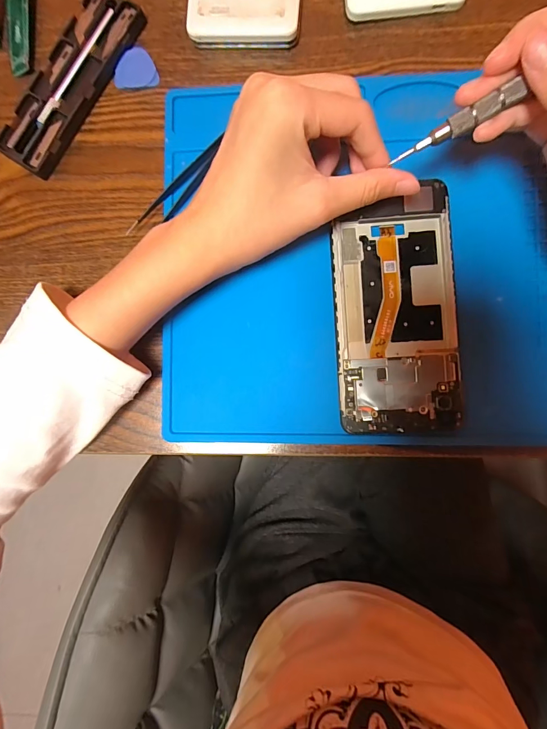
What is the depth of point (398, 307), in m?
0.21
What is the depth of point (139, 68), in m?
0.24
